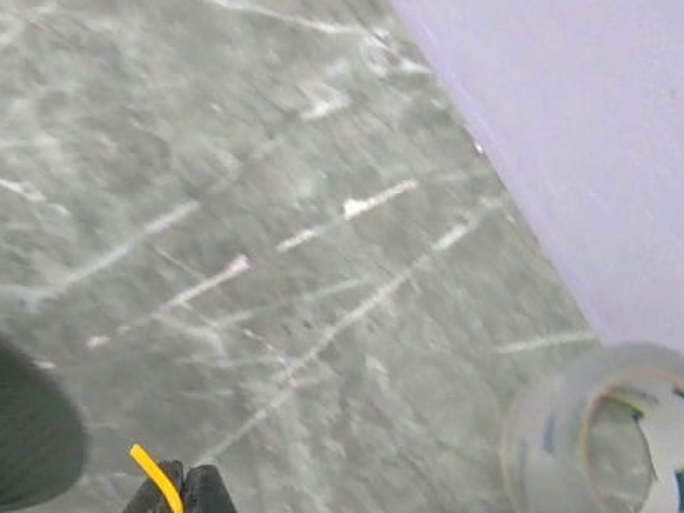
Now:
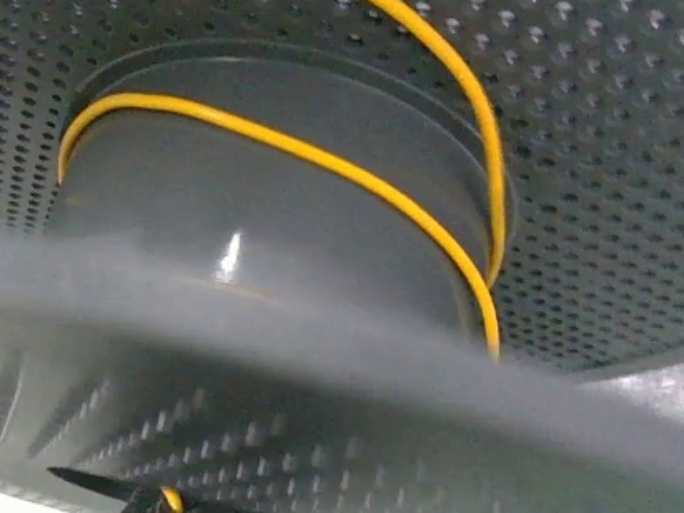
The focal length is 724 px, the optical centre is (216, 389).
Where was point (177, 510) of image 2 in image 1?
on the gripper
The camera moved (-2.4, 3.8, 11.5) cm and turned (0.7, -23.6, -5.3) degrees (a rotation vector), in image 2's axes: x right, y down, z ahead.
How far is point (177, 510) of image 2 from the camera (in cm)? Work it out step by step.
Same point in image 1: it moves with the camera, so can't triangulate
Depth by eye ≈ 11.4 cm
